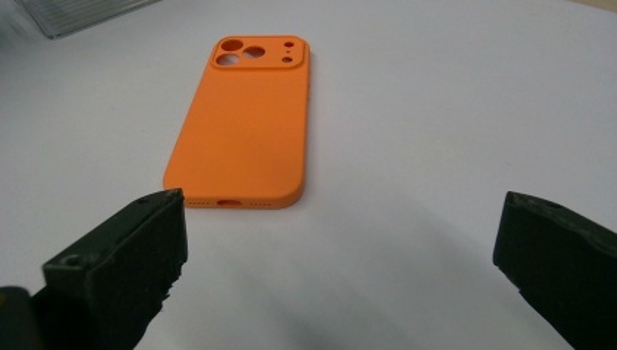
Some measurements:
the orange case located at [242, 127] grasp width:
7.5 centimeters
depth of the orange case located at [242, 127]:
18.8 centimeters
